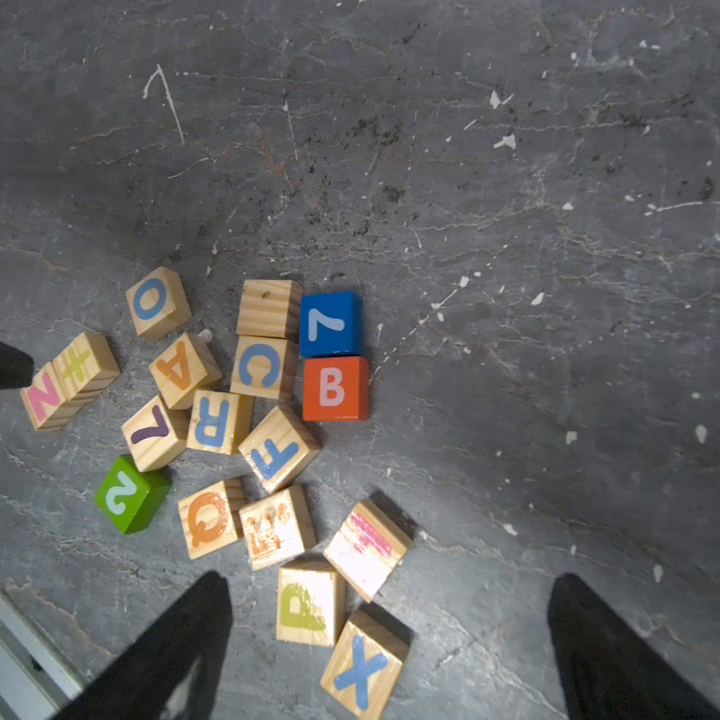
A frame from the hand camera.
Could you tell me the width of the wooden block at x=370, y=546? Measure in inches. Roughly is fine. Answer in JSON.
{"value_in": 1}
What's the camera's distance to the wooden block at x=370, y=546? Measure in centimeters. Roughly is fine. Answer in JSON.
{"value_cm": 18}
